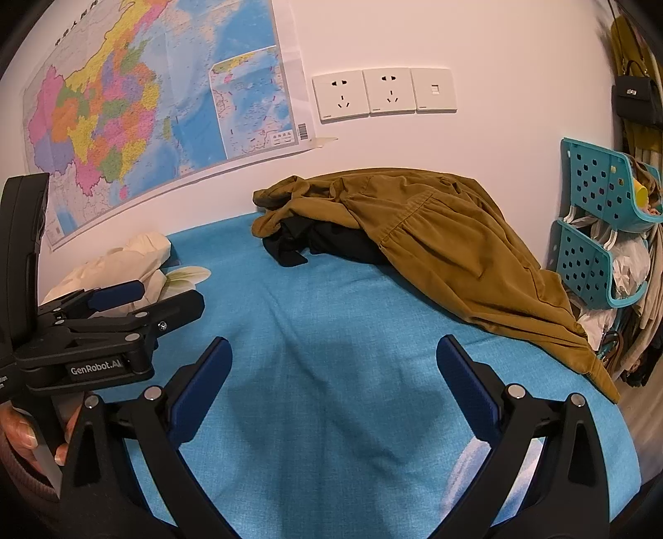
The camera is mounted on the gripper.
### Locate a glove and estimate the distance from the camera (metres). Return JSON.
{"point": null, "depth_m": null}

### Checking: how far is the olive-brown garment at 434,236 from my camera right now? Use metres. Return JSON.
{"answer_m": 0.248}

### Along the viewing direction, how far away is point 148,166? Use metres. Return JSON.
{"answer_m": 0.403}

